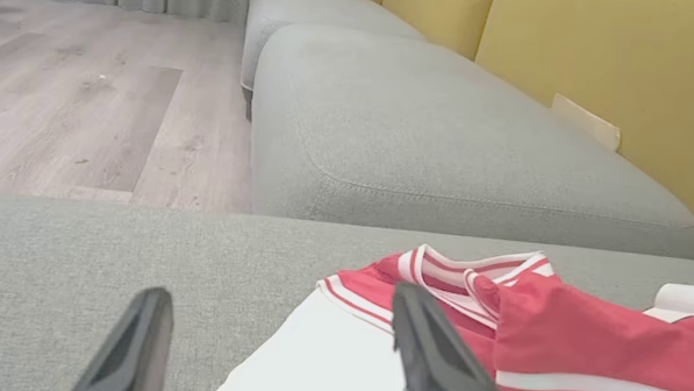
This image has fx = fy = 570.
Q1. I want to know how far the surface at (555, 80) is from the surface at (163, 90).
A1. 1320 mm.

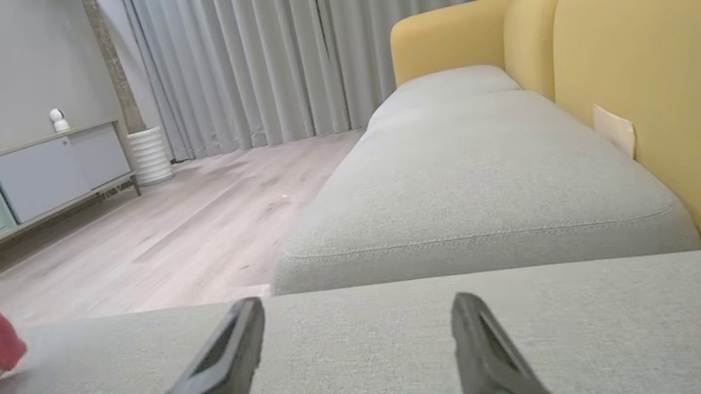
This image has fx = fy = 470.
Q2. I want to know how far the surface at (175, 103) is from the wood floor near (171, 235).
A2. 2311 mm.

